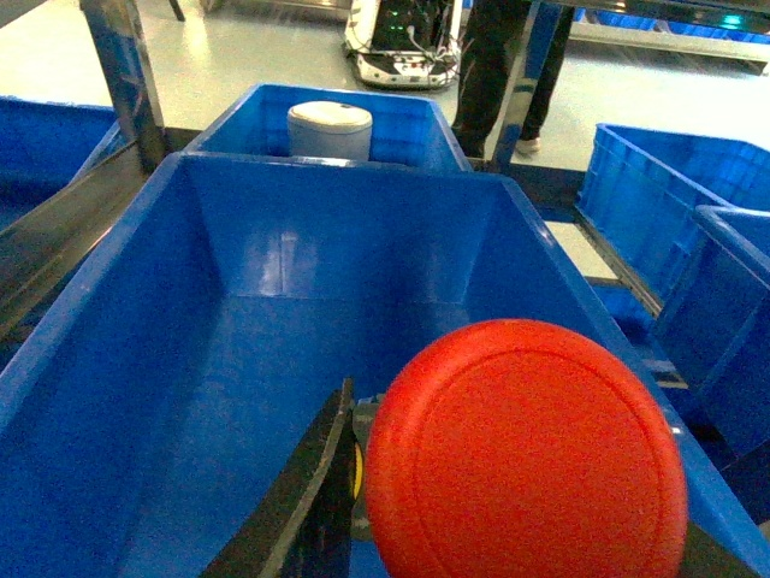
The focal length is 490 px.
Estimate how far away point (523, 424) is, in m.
0.061
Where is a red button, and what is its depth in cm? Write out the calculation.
Location: (526, 452)
Endpoints: (367, 448), (677, 448)
Size in the image = 677 − 367 = 310 px
Physical size ≈ 4.0 cm
Distance = focal length × physical size / size in the image = 490 × 4.0 / 310 = 6.3 cm
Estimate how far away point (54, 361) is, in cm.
25.8
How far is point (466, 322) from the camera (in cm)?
58.2
